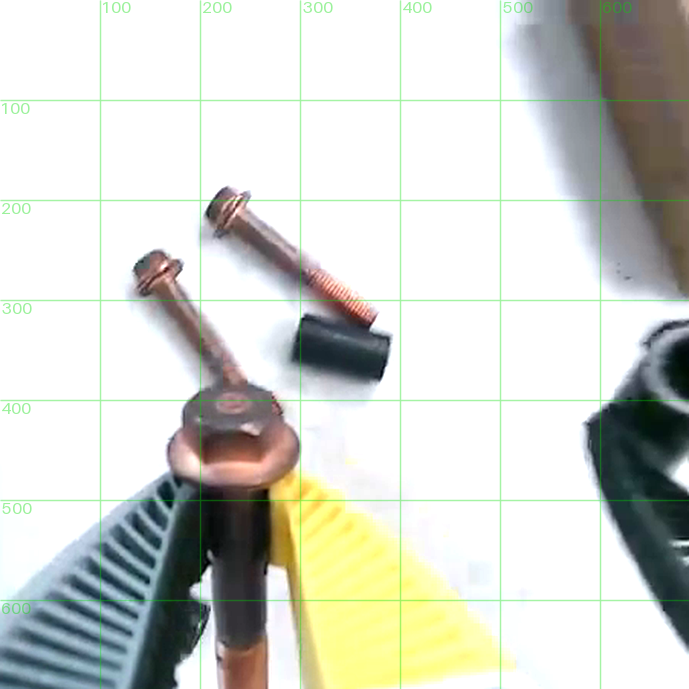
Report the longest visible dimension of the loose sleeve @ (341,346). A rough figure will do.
About 0.03 m
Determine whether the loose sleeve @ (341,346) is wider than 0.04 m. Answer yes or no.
No
